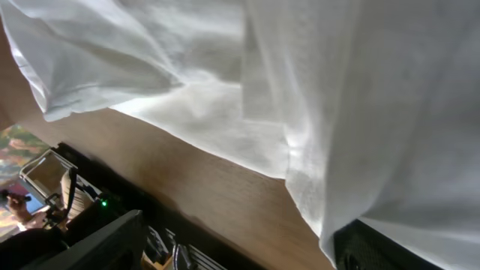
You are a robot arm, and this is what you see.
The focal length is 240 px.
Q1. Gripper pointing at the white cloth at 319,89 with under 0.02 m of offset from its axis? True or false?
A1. False

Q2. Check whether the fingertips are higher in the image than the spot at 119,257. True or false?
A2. True

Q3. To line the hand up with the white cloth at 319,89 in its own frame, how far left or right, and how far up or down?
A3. Right 1.3 in / up 1.9 in

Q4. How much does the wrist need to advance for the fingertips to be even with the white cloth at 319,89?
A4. Approx. 0.9 in

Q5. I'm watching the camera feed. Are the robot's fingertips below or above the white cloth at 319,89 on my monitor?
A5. Below

